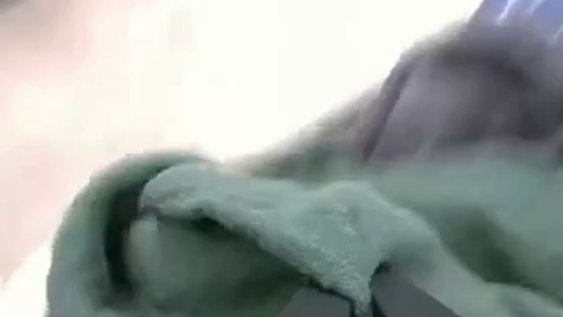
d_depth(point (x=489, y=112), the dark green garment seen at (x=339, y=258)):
226 mm
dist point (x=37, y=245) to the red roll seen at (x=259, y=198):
not in the image
